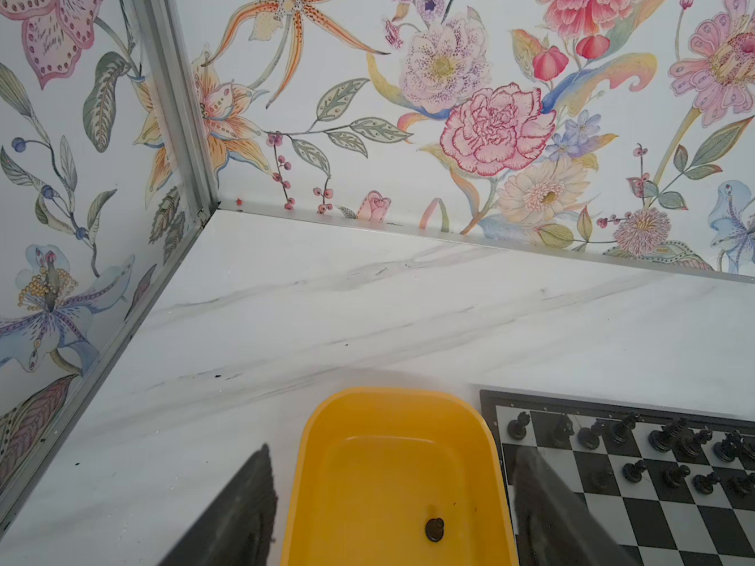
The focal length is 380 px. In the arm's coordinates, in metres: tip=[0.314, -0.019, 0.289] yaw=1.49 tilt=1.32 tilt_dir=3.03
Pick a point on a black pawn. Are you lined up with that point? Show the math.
Black pawn: at (516, 427)
Where the gripper would land if it went straight down: below the image
Gap right in the image ~ 0.152 m
Gap up in the image ~ 0.137 m
Image right, in the arm's axes = (cos(yaw), sin(yaw)) = (cos(1.49), sin(1.49)) = (0.081, 0.997)
Image up, in the arm's axes = (-sin(yaw), cos(yaw)) = (-0.997, 0.081)
Move = gap right * image right + gap up * image up = 0.152 * (0.081, 0.997) + 0.137 * (-0.997, 0.081) = (-0.124, 0.163) m
Target = tip + move = (0.314, -0.019) + (-0.124, 0.163) = (0.190, 0.144) m
Distance to move = sqrt((-0.124)**2 + 0.163**2) = 0.205 m
Lined up (within 0.02 m)? 0.205 >= 0.02, so no
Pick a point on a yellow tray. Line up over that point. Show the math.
Yellow tray: at (398, 460)
Where the gripper would land if it went straight down: below the image
Gap right in the image ~ 0.040 m
Gap up in the image ~ 0.116 m
Image right, in the arm's axes = (cos(yaw), sin(yaw)) = (cos(1.49), sin(1.49)) = (0.081, 0.997)
Image up, in the arm's axes = (-sin(yaw), cos(yaw)) = (-0.997, 0.081)
Move = gap right * image right + gap up * image up = 0.040 * (0.081, 0.997) + 0.116 * (-0.997, 0.081) = (-0.112, 0.049) m
Target = tip + move = (0.314, -0.019) + (-0.112, 0.049) = (0.202, 0.030) m
Distance to move = sqrt((-0.112)**2 + 0.049**2) = 0.122 m
Already lined up (within 0.02 m)? 0.122 >= 0.02, so no
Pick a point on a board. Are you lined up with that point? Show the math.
Board: at (723, 548)
Where the gripper would land if it went straight down: below the image
Gap right in the image ~ 0.320 m
Gap up in the image ~ 0.050 m
Image right, in the arm's axes = (cos(yaw), sin(yaw)) = (cos(1.49), sin(1.49)) = (0.081, 0.997)
Image up, in the arm's axes = (-sin(yaw), cos(yaw)) = (-0.997, 0.081)
Move = gap right * image right + gap up * image up = 0.320 * (0.081, 0.997) + 0.050 * (-0.997, 0.081) = (-0.024, 0.323) m
Target = tip + move = (0.314, -0.019) + (-0.024, 0.323) = (0.290, 0.304) m
Distance to move = sqrt((-0.024)**2 + 0.323**2) = 0.324 m
Lined up (within 0.02 m)? 0.324 >= 0.02, so no
